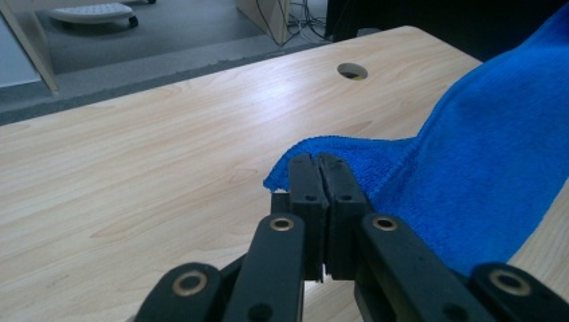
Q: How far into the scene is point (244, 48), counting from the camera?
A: 162.3 cm.
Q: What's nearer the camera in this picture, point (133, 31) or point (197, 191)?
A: Point (197, 191).
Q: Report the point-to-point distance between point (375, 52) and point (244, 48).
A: 125.6 cm.
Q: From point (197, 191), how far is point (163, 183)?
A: 3.6 cm.
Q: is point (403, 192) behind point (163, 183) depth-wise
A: No.
